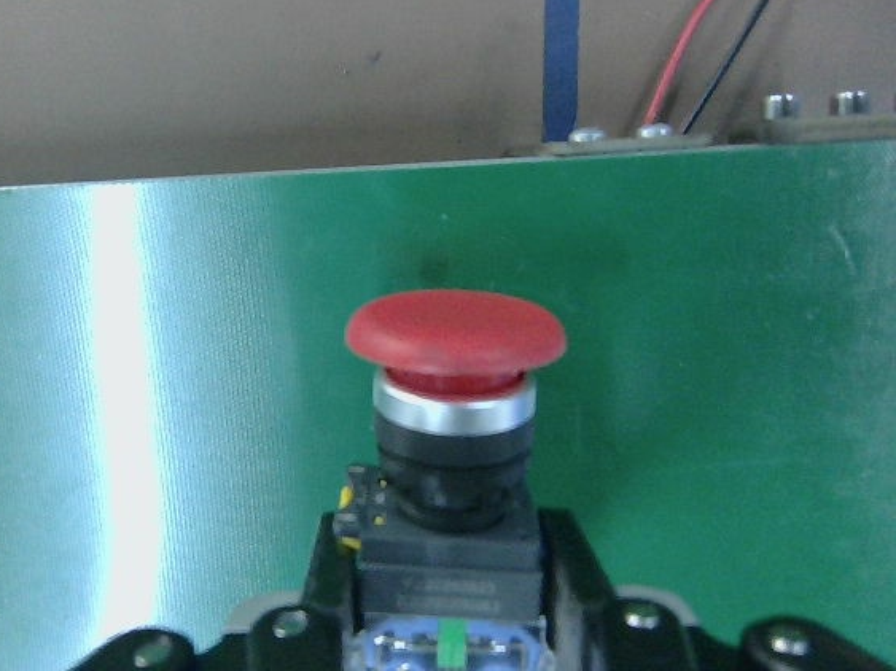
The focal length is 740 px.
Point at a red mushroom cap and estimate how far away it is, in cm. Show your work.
Pixel: (454, 334)
Edges: (347, 344), (565, 344)
Size in pixels = 565 - 347 = 218 px
True size ~ 4.1 cm
Distance from the camera = focal length * true size / size in pixels = 740 * 4.1 / 218 = 13.9 cm
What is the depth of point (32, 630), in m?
0.185
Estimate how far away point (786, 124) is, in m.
0.153
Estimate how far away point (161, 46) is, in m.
0.226
